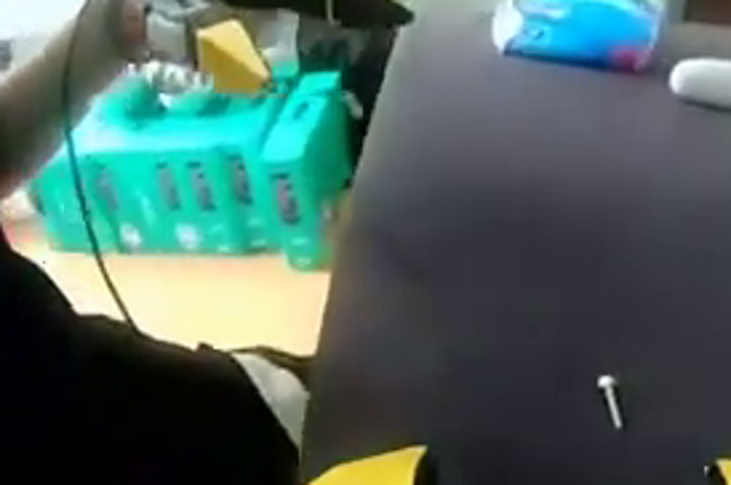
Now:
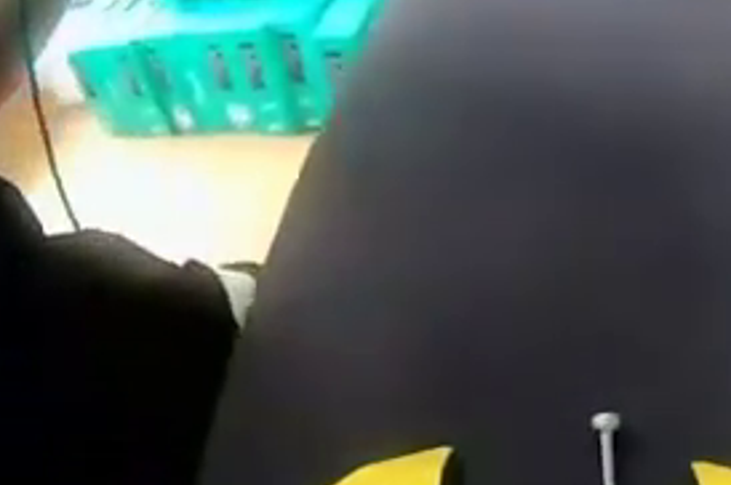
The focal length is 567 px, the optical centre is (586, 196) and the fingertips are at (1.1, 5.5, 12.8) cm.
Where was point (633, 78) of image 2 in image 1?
[584, 165]
